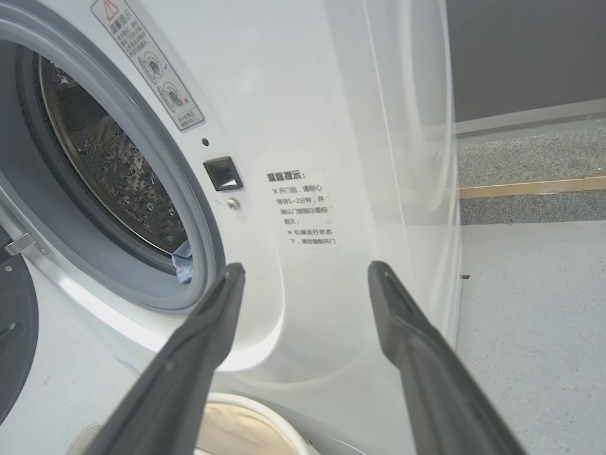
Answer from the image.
**Which sits further from the lens, the spot at <564, 88> or the spot at <40, 292>? Answer in a sentence.**
Checking the spot at <40, 292> against the spot at <564, 88>, the farther from the camera turns out to be the spot at <564, 88>.

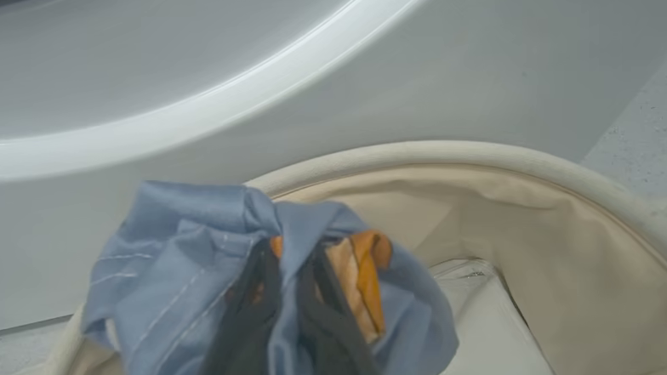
**Which sits further from the lens, the spot at <269, 124> or the spot at <475, 216>? Answer in a sentence.**
Checking the spot at <475, 216> against the spot at <269, 124>, the farther from the camera turns out to be the spot at <475, 216>.

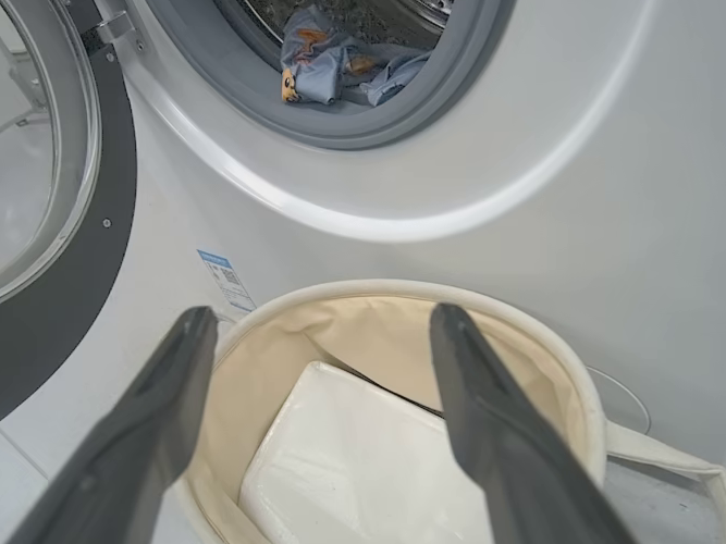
**Which sits further from the lens, the spot at <397, 255> or the spot at <25, 423>? Answer in a sentence.**
Checking the spot at <25, 423> against the spot at <397, 255>, the farther from the camera turns out to be the spot at <25, 423>.

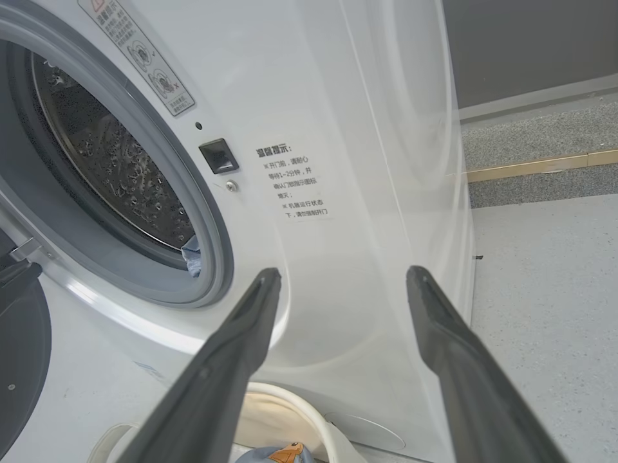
**Which sits further from the lens, the spot at <88, 239> or the spot at <8, 56>? Answer in a sentence.**
Checking the spot at <8, 56> against the spot at <88, 239>, the farther from the camera turns out to be the spot at <88, 239>.

